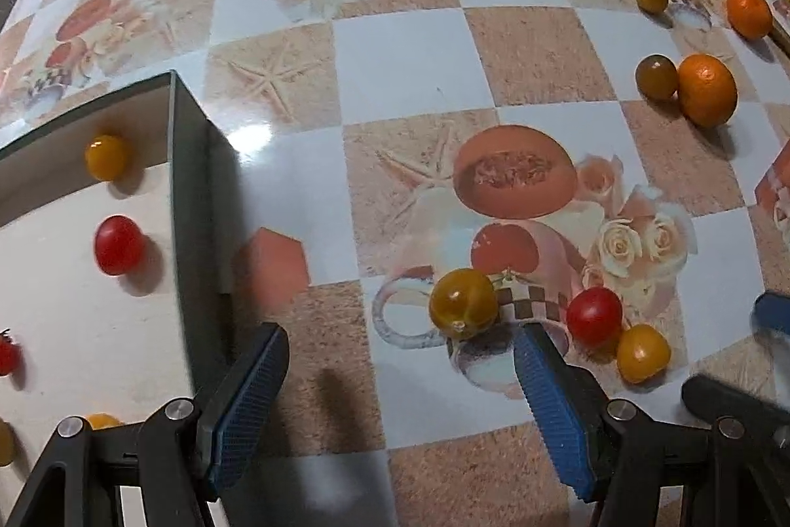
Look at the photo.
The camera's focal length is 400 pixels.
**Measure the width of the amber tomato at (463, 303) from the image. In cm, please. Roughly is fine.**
2 centimeters

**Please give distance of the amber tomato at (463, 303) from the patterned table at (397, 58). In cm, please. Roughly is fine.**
11 centimeters

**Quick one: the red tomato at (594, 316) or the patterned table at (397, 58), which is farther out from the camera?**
the patterned table

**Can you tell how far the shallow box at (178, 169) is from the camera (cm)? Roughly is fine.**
12 centimeters

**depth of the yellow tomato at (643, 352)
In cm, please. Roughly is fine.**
12 centimeters

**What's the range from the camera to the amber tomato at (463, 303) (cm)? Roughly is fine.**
13 centimeters

